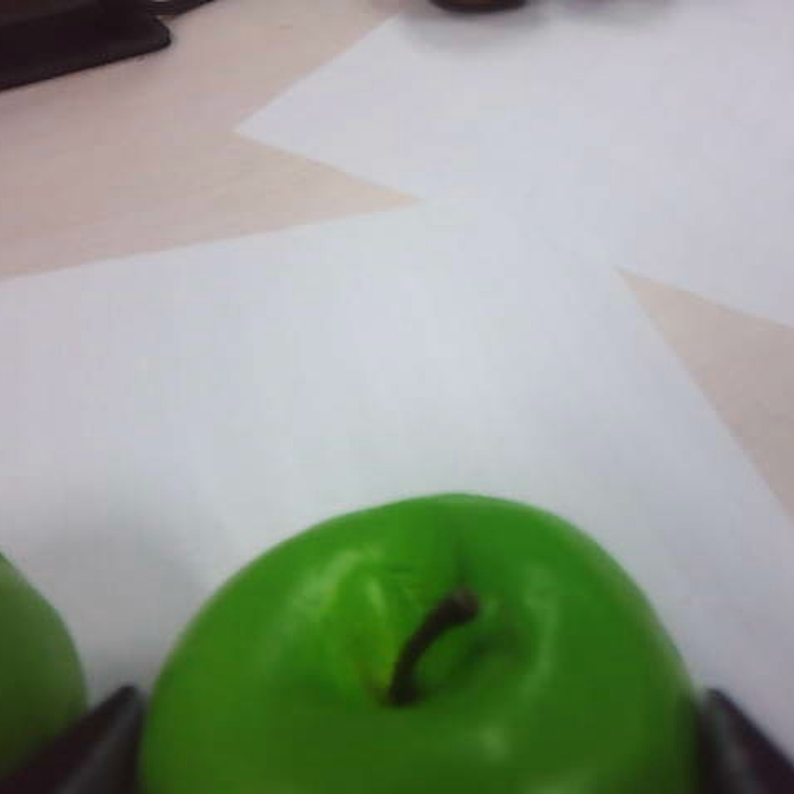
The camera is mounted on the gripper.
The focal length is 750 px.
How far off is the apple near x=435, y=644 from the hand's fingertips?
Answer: 7 millimeters
